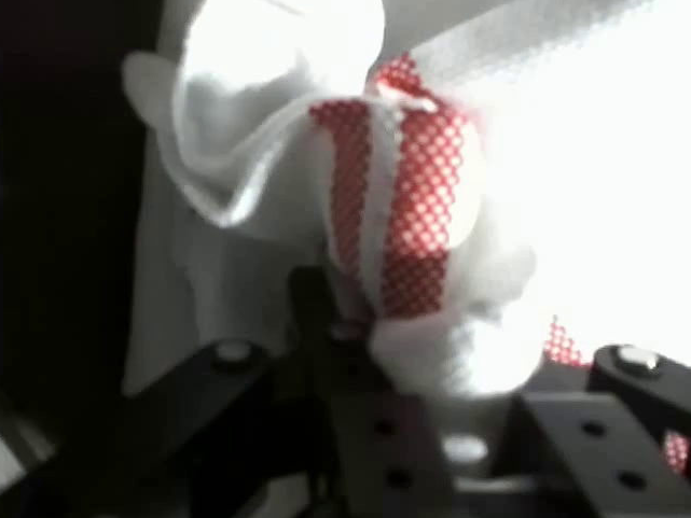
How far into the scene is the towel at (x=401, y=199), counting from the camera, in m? roughly 0.125 metres
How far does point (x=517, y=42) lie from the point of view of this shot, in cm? roughly 14.3 centimetres
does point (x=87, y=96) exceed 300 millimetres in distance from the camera no
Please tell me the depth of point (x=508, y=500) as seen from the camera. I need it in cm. roughly 10.1 centimetres
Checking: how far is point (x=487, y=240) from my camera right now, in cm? roughly 13.1 centimetres
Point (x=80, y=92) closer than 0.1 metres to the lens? no
